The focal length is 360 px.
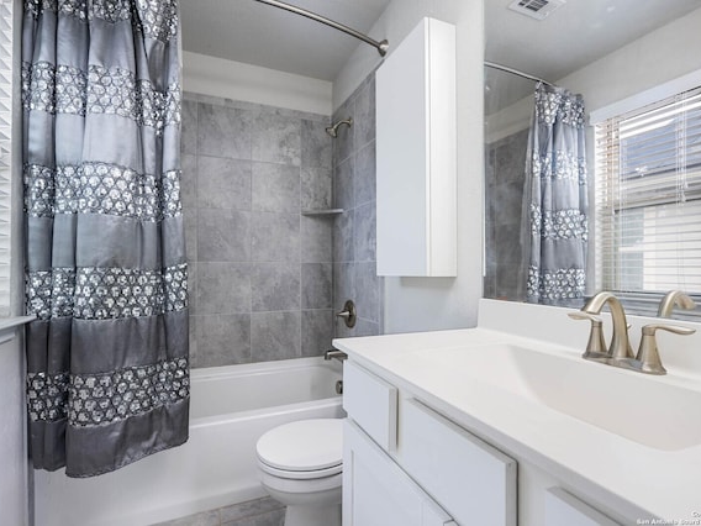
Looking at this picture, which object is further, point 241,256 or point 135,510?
point 241,256

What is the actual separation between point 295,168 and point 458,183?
153 cm

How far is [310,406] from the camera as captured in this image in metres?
1.79

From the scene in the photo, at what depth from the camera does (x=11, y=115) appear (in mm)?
1220

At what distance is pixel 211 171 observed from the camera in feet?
7.67

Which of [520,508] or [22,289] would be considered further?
[22,289]

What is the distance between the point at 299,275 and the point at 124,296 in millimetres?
1303

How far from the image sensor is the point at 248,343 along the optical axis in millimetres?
2412

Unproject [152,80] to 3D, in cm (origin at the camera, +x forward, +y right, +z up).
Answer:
(152, -84, 77)

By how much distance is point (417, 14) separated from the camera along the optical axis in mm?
1608

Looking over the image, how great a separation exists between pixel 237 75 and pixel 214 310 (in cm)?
158

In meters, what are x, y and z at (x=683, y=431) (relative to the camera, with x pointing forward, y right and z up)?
(0.60, 0.56, -0.28)

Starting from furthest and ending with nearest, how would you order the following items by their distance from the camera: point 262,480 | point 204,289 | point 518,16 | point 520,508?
point 204,289
point 262,480
point 518,16
point 520,508

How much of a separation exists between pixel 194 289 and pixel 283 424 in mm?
1078

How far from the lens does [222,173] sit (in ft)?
7.77

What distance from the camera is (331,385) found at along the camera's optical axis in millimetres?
2467

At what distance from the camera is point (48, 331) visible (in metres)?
1.30

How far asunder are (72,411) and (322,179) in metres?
1.96

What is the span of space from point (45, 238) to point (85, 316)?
324mm

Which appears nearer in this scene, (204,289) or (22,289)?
(22,289)

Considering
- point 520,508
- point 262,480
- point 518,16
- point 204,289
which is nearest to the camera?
point 520,508

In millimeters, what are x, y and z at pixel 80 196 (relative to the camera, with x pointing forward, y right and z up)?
(1324, -1001, 245)

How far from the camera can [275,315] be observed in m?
2.50
